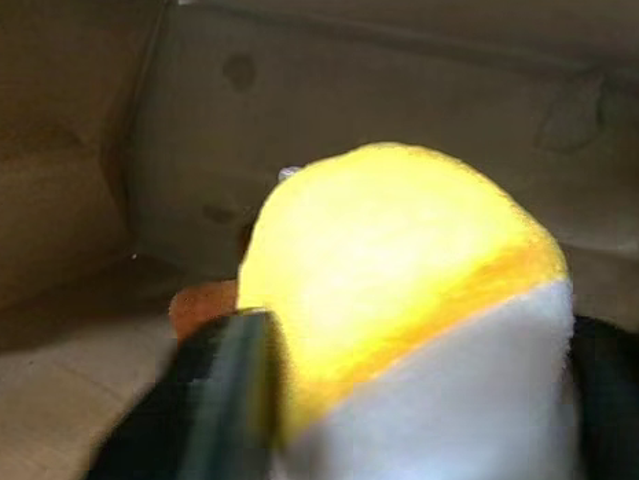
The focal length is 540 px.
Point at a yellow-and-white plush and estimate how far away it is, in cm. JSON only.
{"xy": [428, 475], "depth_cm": 7.1}
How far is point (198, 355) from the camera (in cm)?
7.8
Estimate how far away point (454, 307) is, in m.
0.070
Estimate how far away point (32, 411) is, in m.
0.173
